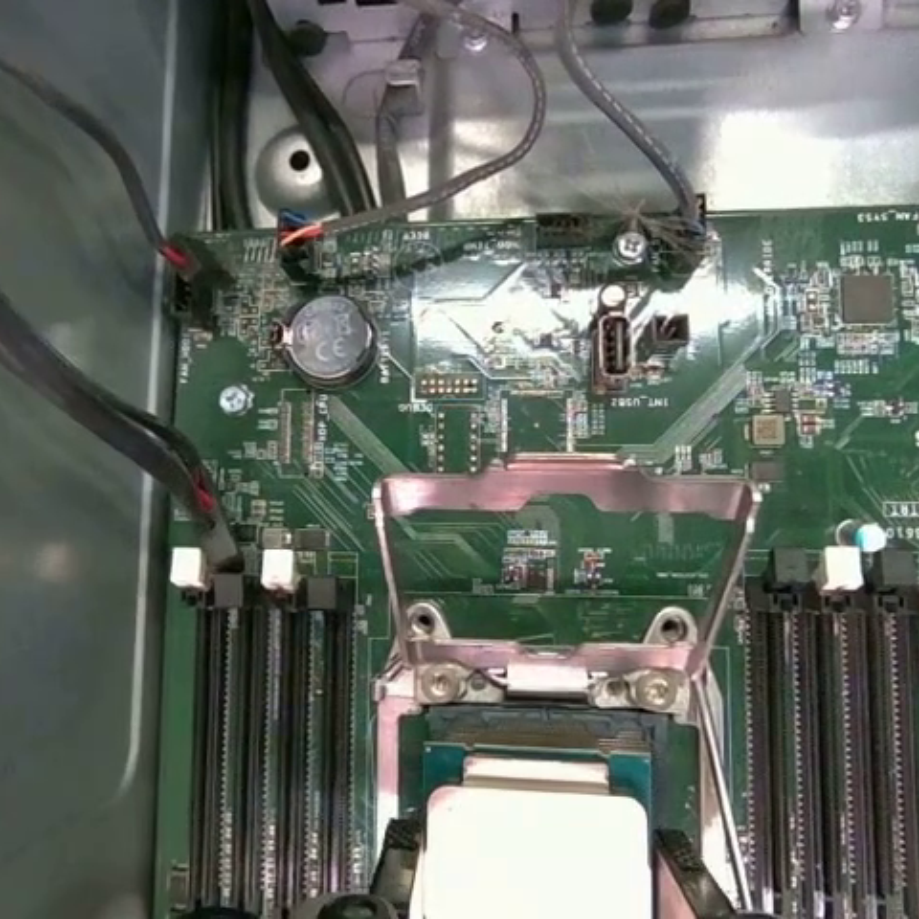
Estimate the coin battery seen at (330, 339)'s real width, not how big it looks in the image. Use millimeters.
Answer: roughly 20 millimeters
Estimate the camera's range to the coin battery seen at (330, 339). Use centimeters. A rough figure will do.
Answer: roughly 17 centimeters
